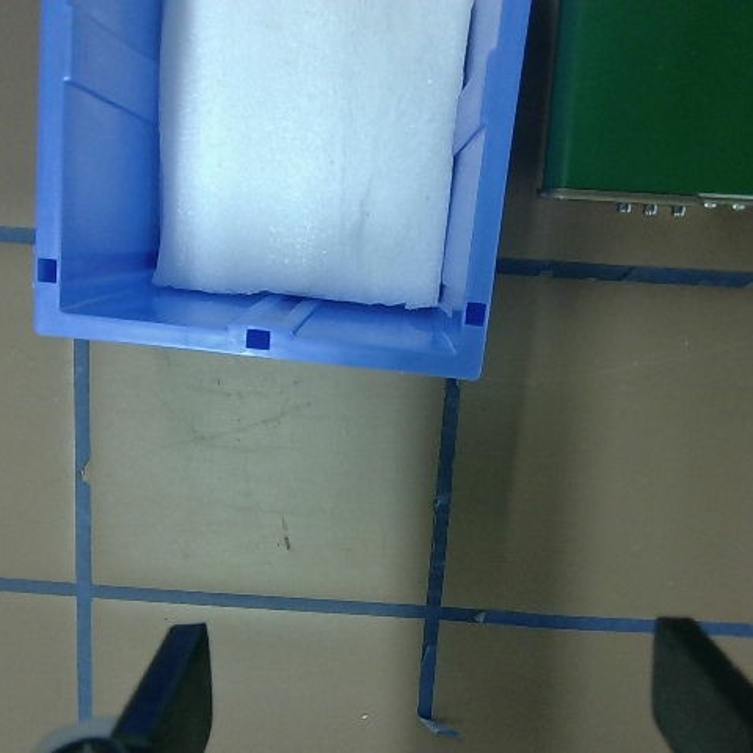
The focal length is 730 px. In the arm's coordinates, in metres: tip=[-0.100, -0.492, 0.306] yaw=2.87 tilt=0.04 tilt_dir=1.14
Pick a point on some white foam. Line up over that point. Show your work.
White foam: at (308, 110)
Spot straight below the gripper: (395, 396)
Gap right in the image ≈ -0.045 m
Gap up in the image ≈ 0.169 m
Image right, in the arm's axes = (cos(yaw), sin(yaw)) = (cos(2.87), sin(2.87)) = (-0.963, 0.268)
Image up, in the arm's axes = (-sin(yaw), cos(yaw)) = (-0.268, -0.963)
Move = gap right * image right + gap up * image up = -0.045 * (-0.963, 0.268) + 0.169 * (-0.268, -0.963) = (-0.002, -0.175) m
New position = tip + move = (-0.100, -0.492) + (-0.002, -0.175) = (-0.102, -0.667) m
Distance to move = sqrt((-0.002)^2 + (-0.175)^2) = 0.175 m
Lined up before moving (within 0.02 m)? 0.175 >= 0.02, so no
